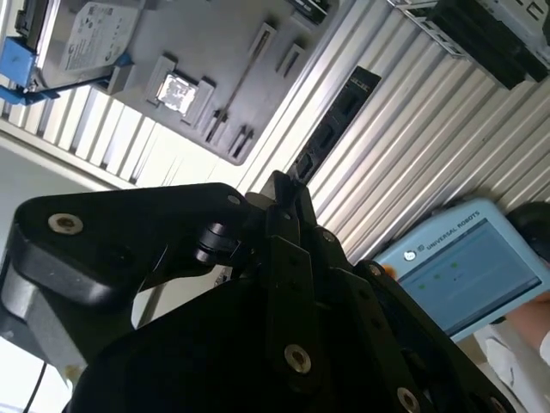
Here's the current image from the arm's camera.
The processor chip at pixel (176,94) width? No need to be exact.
Approximately 4 centimeters
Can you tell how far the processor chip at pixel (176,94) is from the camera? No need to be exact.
Approximately 37 centimeters
